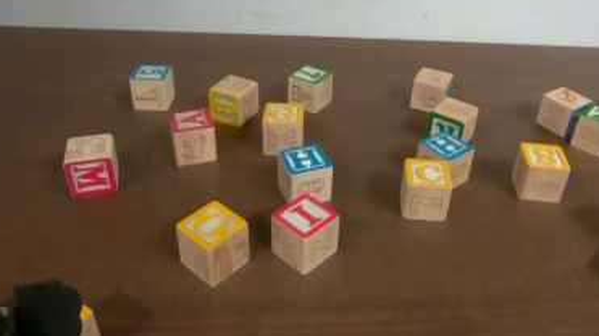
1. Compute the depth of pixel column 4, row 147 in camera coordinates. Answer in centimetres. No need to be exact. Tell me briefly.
43 cm.
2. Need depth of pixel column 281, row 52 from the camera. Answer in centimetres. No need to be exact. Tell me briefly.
That's 58 cm.
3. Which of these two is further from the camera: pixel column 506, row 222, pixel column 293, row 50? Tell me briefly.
Pixel column 293, row 50 sits farther back.
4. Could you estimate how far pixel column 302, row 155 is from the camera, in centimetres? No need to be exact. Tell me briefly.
Maybe 36 cm.
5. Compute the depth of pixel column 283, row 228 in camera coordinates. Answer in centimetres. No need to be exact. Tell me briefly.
Pixel column 283, row 228 sits about 32 cm away.
